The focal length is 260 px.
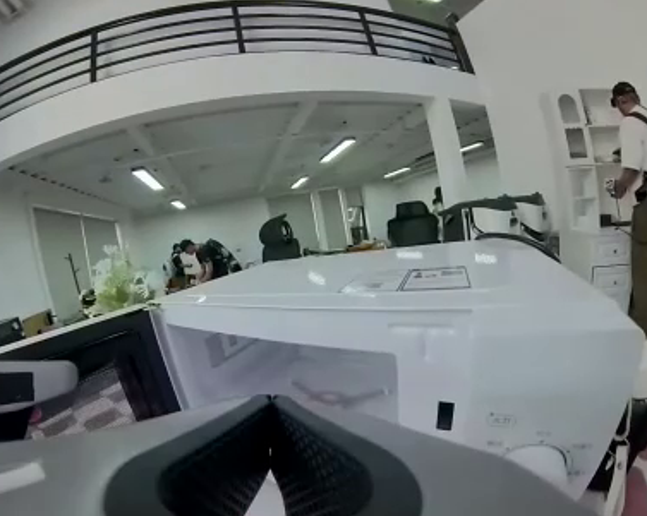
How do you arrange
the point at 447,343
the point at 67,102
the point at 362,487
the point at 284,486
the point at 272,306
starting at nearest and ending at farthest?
the point at 362,487 → the point at 284,486 → the point at 447,343 → the point at 272,306 → the point at 67,102

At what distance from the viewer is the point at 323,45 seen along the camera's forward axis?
2.215 meters

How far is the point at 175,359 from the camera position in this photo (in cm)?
29.0

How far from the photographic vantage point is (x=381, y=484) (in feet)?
0.172

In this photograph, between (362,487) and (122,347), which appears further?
(122,347)

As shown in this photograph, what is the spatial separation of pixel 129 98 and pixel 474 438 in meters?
2.680

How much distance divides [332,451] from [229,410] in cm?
4.0

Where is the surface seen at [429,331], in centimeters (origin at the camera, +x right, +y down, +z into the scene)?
(6.2, 4.1, 14.4)

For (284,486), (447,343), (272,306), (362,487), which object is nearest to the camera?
(362,487)

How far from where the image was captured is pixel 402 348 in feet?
0.502

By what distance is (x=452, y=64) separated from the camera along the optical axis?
274.1 cm

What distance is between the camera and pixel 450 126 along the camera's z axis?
111.02 inches

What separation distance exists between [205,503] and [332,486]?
41mm

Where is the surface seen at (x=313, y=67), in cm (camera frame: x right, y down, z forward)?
(-4.0, -177.5, 215.9)

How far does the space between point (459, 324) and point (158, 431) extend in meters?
0.149

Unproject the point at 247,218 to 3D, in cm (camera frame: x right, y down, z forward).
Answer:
(-125.8, -68.1, 423.1)

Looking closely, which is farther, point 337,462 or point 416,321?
point 416,321

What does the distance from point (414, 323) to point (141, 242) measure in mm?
4727

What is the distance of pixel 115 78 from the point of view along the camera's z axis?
1.528 meters

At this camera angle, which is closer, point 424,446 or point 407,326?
point 424,446

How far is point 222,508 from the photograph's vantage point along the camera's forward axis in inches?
2.46

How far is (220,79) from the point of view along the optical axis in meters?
1.895

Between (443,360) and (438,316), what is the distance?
2.7cm
